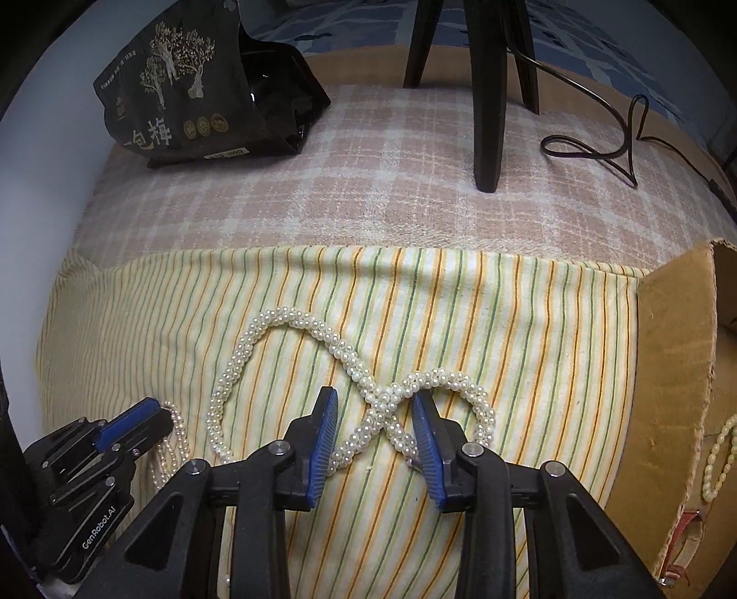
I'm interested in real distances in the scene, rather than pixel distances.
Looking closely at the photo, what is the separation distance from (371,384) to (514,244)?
98 mm

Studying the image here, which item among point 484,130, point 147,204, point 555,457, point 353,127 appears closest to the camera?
point 555,457

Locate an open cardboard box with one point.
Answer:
(668, 369)

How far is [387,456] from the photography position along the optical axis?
115 millimetres

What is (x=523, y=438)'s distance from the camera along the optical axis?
0.104 m

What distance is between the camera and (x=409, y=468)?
0.366ft

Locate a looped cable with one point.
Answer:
(622,152)

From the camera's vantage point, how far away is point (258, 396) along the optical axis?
130mm

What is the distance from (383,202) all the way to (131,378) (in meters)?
0.212

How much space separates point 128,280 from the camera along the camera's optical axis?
17.2 cm

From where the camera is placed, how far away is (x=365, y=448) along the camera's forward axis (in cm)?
11.7

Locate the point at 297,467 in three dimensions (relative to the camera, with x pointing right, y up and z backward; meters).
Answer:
(-0.021, -0.041, -0.070)

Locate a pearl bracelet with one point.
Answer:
(719, 456)

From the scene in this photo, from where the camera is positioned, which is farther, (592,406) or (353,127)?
(353,127)

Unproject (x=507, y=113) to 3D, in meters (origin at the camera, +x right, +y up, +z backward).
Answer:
(0.103, 0.157, -0.153)

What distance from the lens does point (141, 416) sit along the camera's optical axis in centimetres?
12.6

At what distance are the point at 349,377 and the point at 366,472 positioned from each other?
0.147ft

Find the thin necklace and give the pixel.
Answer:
[180, 433]

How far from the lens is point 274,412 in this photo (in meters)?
0.127

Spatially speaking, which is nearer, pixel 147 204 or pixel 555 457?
pixel 555 457

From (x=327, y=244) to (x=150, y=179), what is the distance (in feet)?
0.821
